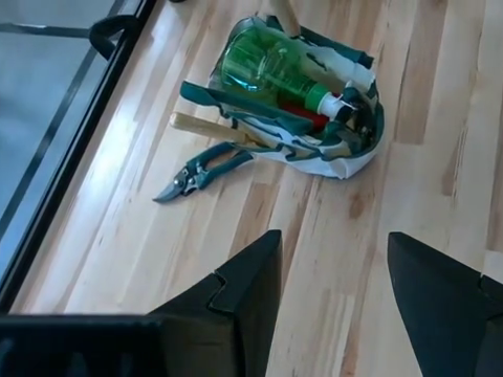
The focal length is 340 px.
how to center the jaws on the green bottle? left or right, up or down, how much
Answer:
0.055 m to the left and 0.048 m up in the gripper's frame.
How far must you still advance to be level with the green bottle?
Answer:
0.291 m more.
